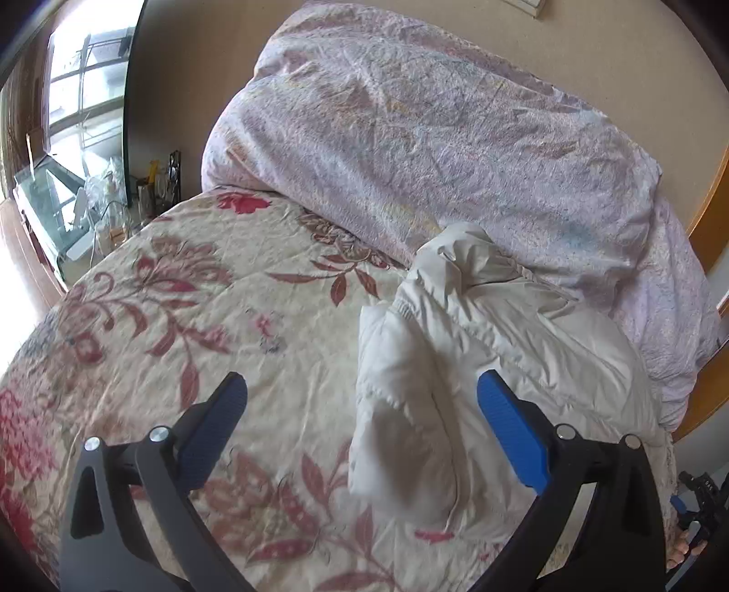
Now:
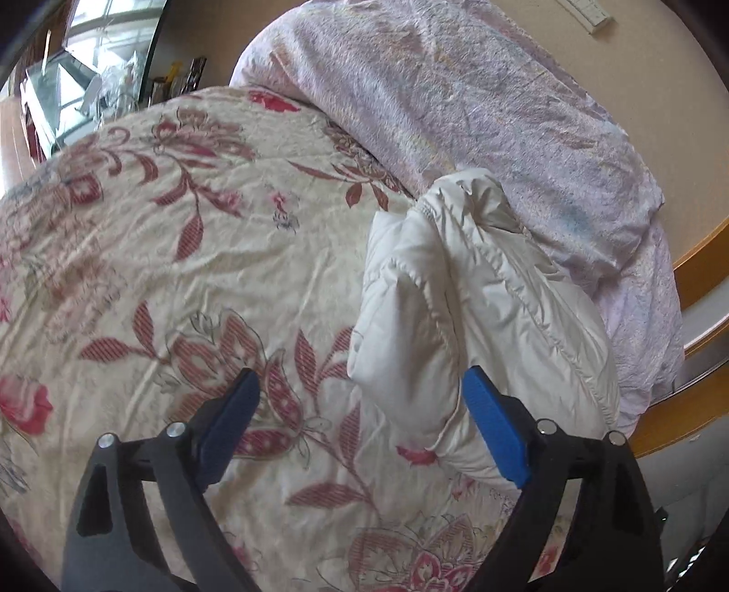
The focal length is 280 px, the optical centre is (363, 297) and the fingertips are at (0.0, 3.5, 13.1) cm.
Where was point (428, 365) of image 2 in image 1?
[420, 473]
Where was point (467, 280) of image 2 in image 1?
[457, 370]
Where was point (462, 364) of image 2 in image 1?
[458, 461]
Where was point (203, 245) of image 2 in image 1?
[201, 390]
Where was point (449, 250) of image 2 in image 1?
[433, 343]
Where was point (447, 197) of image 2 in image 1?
[426, 279]
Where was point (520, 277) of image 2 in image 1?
[516, 346]
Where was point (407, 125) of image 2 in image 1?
[377, 196]
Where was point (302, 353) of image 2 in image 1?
[309, 472]
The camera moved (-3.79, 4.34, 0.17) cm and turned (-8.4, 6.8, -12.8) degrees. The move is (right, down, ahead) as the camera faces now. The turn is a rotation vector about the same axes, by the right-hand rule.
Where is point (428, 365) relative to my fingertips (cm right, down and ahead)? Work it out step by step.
Same point in image 1: (420, 473)
Lens distortion: large, but it mostly cancels out here
With the camera's turn undone = (420, 473) rotated by (8.4, -6.8, 12.8) degrees = (351, 423)
Parallax in x = 351 - 428 = -77 px
Pixels from centre = 351 - 363 = -12 px
Depth = (focal length · move right - pixels from centre · move ahead) / parallax = (280 · (-3.79) - (-12) · 0.17) / (-77) = (-1061.2 - (-2.04)) / (-77) = -1059.16 / (-77) = 13.8 cm
Right of the camera ≈ 3.4 cm
Down from the camera ≈ 3.5 cm
From the fingertips = (right, down, depth) - fingertips = (3.4, 3.5, 13.8) - (0.0, 3.5, 13.1) = (3.4, 0.0, 0.7) cm
Would closing now pinch that exact spot? maybe
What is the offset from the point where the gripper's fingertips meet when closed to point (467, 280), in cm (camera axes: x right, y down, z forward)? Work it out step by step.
Same point in image 1: (457, 370)
Lens distortion: too large to triangulate
Depth by eye ≈ 16.8 cm
Right of the camera ≈ 6.6 cm
Down from the camera ≈ -1.1 cm
From the fingertips = (right, down, depth) - fingertips = (6.6, -1.1, 16.8) - (0.0, 3.5, 13.1) = (6.6, -4.6, 3.7) cm
Would closing now pinch that exact spot? no
